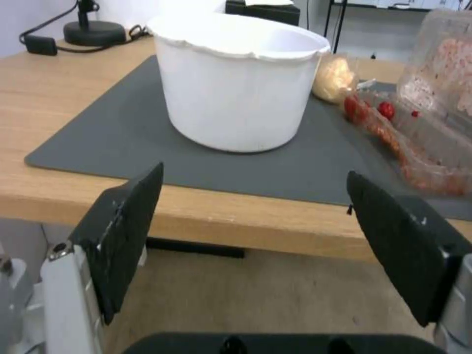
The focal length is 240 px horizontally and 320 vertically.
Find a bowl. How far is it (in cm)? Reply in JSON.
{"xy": [236, 93], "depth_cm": 24.3}
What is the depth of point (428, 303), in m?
0.078
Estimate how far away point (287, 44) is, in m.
0.370
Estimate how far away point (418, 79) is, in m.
0.403
